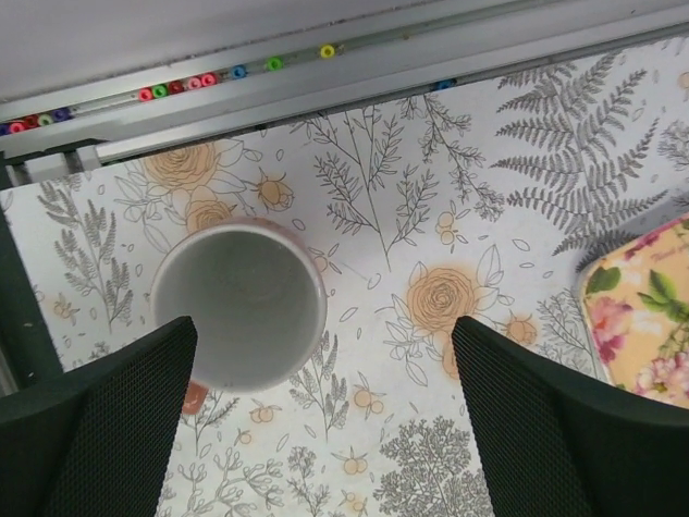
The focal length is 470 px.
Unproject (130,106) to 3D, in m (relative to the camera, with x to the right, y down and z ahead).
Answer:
(-0.132, -0.093, 0.283)

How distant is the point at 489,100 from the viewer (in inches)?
10.35

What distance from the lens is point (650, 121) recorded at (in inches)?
10.84

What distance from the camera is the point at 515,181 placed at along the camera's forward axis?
0.27m

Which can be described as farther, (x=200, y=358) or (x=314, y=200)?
(x=314, y=200)

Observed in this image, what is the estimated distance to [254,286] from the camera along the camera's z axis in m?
0.26

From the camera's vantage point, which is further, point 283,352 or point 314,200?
point 314,200

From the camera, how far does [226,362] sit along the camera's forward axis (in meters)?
0.19

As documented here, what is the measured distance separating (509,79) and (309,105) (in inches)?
4.43

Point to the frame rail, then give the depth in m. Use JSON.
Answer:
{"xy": [196, 89], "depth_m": 0.285}

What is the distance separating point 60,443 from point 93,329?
21.2 centimetres

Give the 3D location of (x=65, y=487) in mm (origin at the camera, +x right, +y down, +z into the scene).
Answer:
(-46, 38, 75)

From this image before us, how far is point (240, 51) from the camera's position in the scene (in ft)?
0.93

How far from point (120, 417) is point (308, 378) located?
0.19m

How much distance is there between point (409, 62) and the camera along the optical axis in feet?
0.92

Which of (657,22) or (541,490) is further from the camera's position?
(657,22)

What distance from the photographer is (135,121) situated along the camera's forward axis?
0.925 ft

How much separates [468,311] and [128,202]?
205mm
